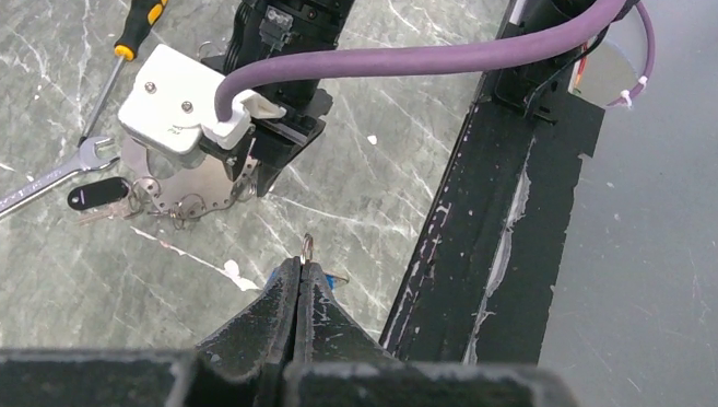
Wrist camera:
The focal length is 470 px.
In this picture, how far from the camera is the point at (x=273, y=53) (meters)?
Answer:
About 0.267 meters from the camera.
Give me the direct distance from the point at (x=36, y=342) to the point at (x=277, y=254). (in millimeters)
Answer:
Estimated: 186 millimeters.
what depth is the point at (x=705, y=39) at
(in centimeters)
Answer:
It's 58.4 centimeters away.
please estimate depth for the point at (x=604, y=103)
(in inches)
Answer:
Looks like 20.0 inches.
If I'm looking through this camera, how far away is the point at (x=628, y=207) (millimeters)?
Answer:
Close to 458 millimeters.
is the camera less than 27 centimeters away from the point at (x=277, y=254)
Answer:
no
